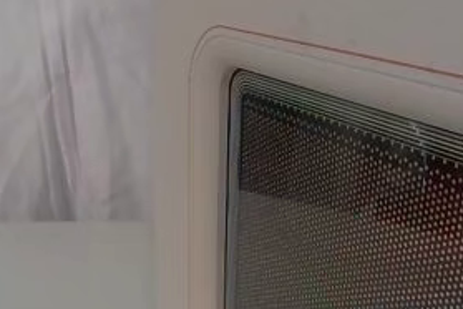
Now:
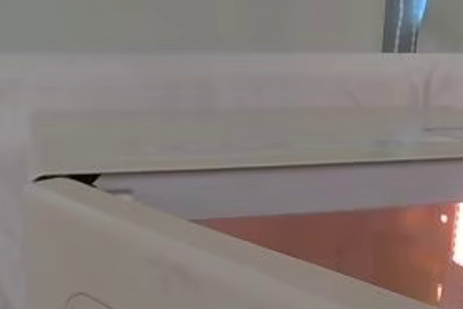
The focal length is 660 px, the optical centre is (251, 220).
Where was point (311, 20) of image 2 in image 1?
out of view
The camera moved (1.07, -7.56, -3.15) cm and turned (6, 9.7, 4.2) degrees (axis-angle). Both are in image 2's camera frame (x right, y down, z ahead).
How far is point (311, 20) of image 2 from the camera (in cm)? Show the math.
In image 1: out of view, so can't triangulate
Estimated depth ≈ 96.0 cm
